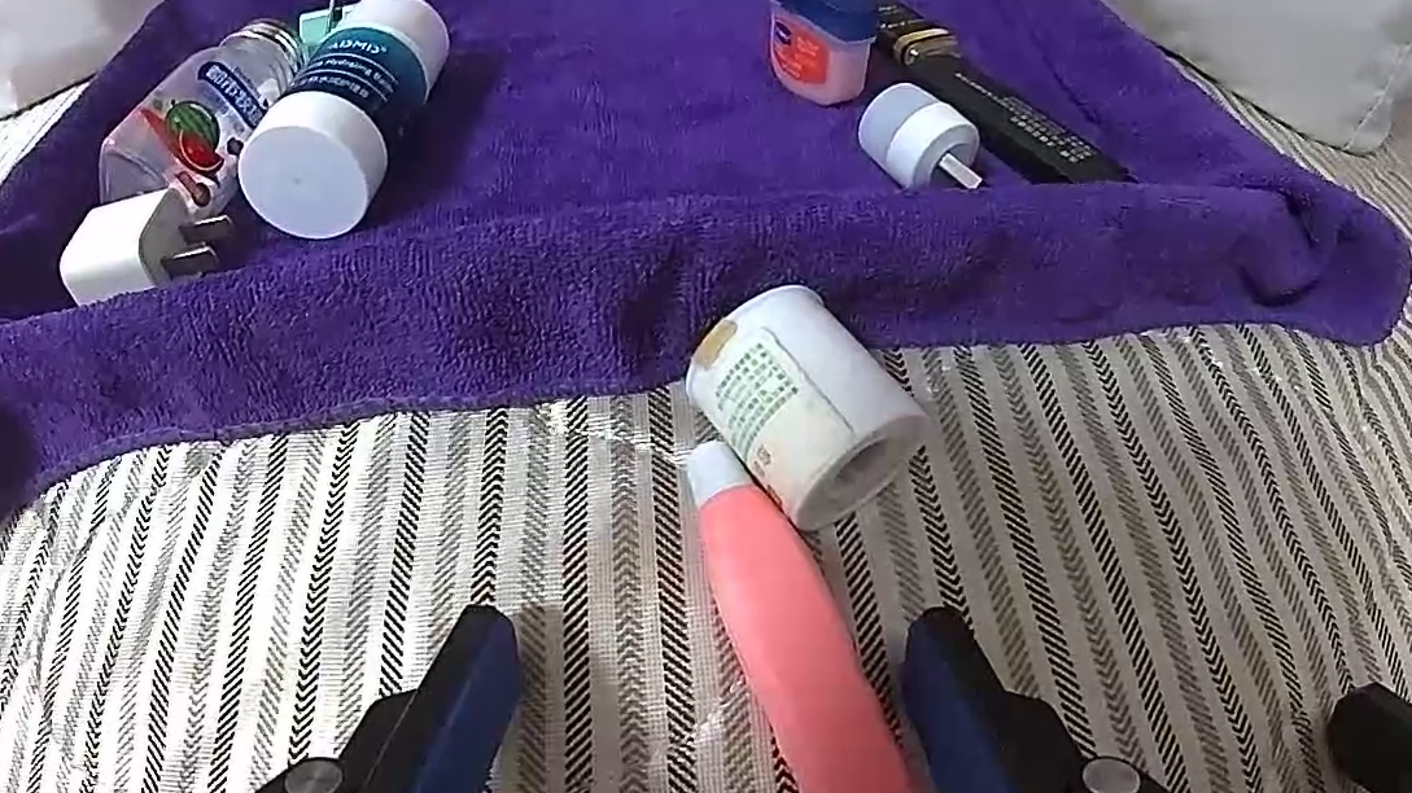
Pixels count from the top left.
Taking depth into account, the white charger @ (x=123, y=254) and the white jar @ (x=804, y=403) are 16cm apart.
Taking depth into account, the white-capped bottle @ (x=350, y=105) and the black tube @ (x=999, y=105) are 17cm apart.
Taking depth into account, the striped bedspread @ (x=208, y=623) and the small blue-lidded jar @ (x=817, y=34) are 20cm apart.
Taking depth into account, the purple towel @ (x=597, y=248) and the white cap @ (x=921, y=137) are 9cm apart.
Along the camera's viewing axis, the purple towel is 13cm out.
The object referred to as the white jar @ (x=804, y=403) is roughly 4cm long.
